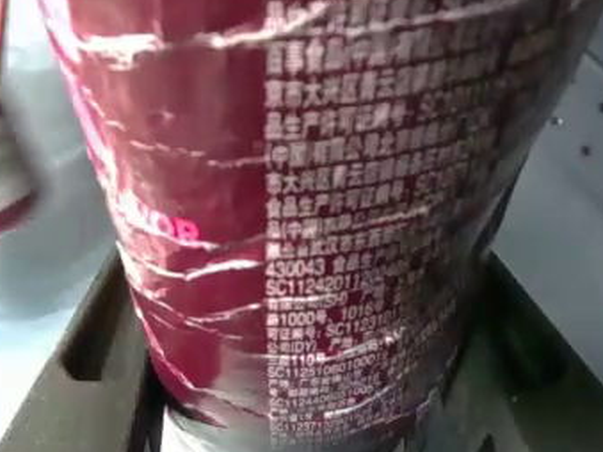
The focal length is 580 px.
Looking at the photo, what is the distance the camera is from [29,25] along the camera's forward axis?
16.54 inches

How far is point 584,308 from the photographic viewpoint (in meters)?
0.27

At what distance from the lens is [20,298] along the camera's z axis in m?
0.26

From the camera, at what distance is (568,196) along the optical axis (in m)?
0.31

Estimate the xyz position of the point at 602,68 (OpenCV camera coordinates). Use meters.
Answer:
(0.140, -0.074, 0.283)

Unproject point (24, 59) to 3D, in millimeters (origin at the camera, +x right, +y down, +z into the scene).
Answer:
(-194, -117, 391)

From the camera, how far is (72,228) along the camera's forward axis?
28.8 cm

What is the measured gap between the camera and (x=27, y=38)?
0.41 m

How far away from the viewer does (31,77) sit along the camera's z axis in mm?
376

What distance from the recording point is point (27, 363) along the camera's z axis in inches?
9.38

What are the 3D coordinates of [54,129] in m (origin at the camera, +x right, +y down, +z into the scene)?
(-0.150, -0.059, 0.340)

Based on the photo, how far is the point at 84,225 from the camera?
28.9cm
